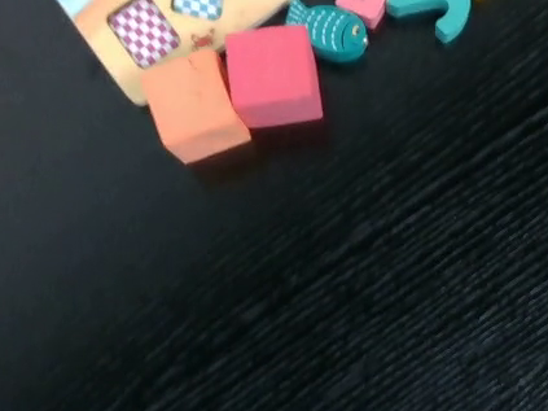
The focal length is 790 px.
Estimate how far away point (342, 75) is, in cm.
38.4
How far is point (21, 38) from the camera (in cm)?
39.5
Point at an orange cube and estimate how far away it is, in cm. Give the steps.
Pixel: (194, 106)
Edges: (177, 59), (212, 155)
Apparent size = √((212 - 177)² + (155 - 59)²) = 102 px
Actual size ≈ 4.7 cm
Distance from the camera = focal length × actual size / apparent size = 790 × 4.7 / 102 = 36.4 cm
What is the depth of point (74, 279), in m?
0.370
